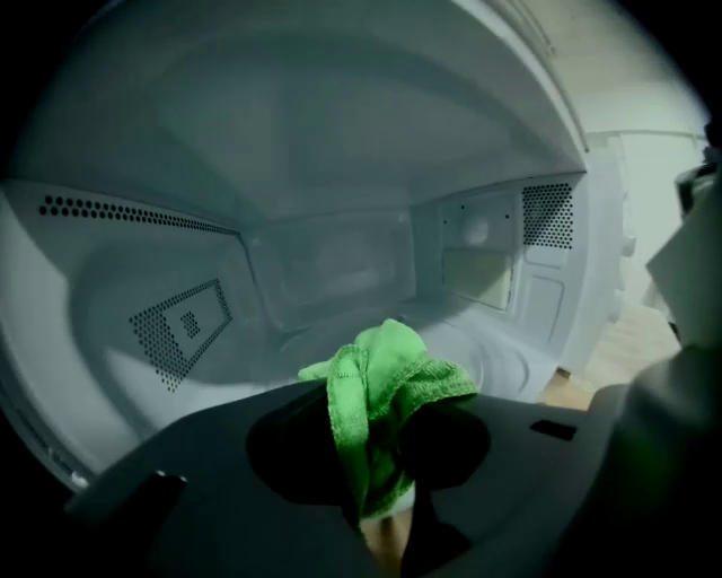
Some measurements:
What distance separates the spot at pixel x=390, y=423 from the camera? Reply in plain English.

Seen from the camera, the spot at pixel x=390, y=423 lies at a depth of 8.2cm.

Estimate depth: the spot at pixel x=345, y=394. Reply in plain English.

The photo places the spot at pixel x=345, y=394 at a depth of 7.9cm.

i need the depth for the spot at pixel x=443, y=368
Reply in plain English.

From where the picture was taken, the spot at pixel x=443, y=368 is about 8.1cm away.

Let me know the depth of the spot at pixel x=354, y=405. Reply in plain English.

The distance between the camera and the spot at pixel x=354, y=405 comes out to 7.8cm.

